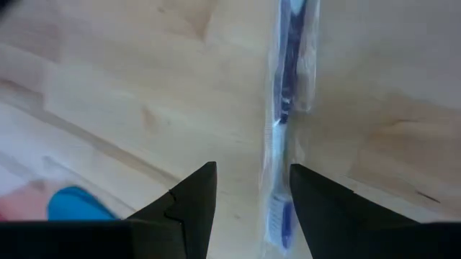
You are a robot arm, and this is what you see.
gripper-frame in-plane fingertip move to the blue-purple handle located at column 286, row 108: right by 17 mm / up by 26 mm
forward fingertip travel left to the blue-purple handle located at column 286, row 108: 18 mm
